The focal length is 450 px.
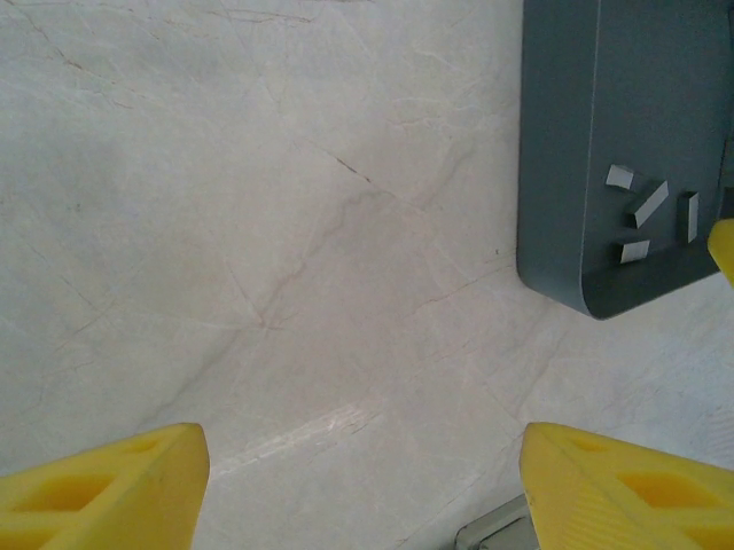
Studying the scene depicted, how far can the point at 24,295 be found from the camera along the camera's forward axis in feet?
0.415

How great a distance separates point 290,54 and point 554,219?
138 mm

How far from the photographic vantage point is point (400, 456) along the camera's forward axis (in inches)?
8.72

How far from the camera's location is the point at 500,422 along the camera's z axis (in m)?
0.260

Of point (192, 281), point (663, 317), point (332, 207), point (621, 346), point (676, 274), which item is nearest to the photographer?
point (192, 281)

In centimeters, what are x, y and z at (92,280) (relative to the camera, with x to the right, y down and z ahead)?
(-8.1, 0.1, 13.5)

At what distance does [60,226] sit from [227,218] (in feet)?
0.159

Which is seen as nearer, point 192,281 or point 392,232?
point 192,281

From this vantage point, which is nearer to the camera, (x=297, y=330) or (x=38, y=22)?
(x=38, y=22)

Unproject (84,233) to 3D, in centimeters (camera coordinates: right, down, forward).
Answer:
(-8.2, -1.3, 13.2)

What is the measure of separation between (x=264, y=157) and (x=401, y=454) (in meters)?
0.154

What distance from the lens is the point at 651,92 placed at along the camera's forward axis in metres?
0.273

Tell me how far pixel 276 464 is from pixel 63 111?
0.145 metres

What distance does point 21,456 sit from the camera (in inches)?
5.26

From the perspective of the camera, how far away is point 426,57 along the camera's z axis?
7.26 inches

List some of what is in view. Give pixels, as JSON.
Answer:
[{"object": "tray", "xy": [596, 139]}]

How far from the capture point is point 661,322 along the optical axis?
35.1cm

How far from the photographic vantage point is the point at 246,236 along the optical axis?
15.8cm
